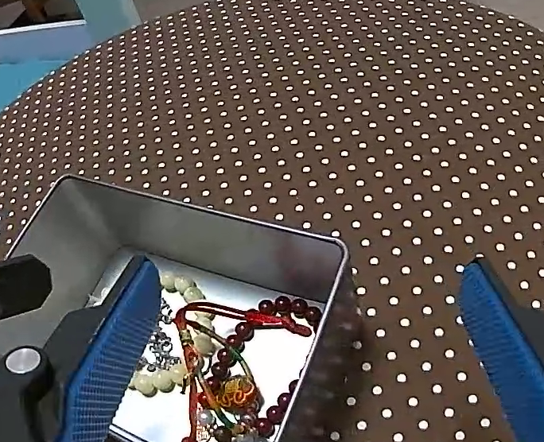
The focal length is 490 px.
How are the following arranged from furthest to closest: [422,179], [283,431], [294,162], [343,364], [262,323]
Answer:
1. [294,162]
2. [422,179]
3. [262,323]
4. [343,364]
5. [283,431]

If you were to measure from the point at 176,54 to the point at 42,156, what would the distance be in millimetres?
136

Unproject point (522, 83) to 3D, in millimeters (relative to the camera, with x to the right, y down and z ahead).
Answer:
(162, -85, 278)

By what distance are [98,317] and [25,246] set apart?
14.0 cm

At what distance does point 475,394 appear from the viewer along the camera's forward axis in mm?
189

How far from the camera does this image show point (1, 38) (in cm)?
89.4

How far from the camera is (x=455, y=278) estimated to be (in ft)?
0.726

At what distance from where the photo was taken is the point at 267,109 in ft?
1.032

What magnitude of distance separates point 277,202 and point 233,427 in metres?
0.125

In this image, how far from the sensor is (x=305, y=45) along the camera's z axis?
344 mm

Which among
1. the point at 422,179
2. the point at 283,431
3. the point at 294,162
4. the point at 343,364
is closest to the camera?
the point at 283,431

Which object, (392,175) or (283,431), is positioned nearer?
(283,431)

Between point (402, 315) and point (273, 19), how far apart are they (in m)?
0.264

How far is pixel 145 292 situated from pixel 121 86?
29.9 centimetres

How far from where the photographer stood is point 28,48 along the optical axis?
0.902 m

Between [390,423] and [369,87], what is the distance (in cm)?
20.8

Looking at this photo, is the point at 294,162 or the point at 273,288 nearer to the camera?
the point at 273,288

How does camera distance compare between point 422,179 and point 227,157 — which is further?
point 227,157

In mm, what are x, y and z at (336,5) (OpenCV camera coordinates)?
(51, -173, 367)

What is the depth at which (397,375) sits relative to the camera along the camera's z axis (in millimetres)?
204

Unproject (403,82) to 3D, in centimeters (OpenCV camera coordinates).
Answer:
(8.5, -8.9, 30.1)

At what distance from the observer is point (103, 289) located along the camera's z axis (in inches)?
9.93

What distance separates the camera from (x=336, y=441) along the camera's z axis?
19.3 cm
